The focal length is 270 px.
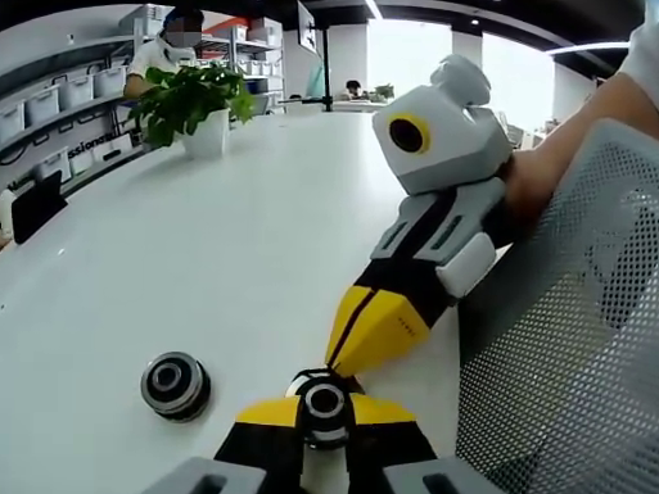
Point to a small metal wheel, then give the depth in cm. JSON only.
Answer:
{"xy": [324, 399], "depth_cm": 11.9}

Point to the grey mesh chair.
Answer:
[583, 348]

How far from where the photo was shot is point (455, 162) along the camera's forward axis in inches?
5.42

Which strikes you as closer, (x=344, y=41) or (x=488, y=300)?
(x=488, y=300)

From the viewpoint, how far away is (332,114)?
1.46 metres

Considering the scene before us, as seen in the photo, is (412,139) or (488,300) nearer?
(412,139)

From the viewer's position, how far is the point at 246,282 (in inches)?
8.81

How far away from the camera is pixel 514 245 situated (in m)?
0.17

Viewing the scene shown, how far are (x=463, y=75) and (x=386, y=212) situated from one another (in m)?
0.22

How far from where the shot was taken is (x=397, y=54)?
4161 millimetres

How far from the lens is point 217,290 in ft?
0.71

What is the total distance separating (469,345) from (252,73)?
13.864ft

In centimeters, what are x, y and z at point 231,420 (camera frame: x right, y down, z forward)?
(-5.6, 9.6, 12.2)

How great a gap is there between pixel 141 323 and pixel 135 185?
21.67 inches

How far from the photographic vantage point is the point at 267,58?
3715 millimetres

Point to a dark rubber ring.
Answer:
(152, 389)

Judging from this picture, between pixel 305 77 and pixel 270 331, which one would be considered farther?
pixel 305 77

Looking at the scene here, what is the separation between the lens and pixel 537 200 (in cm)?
14.5

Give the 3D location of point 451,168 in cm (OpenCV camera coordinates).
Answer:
(7.0, -4.7, 14.3)

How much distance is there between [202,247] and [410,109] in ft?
0.81
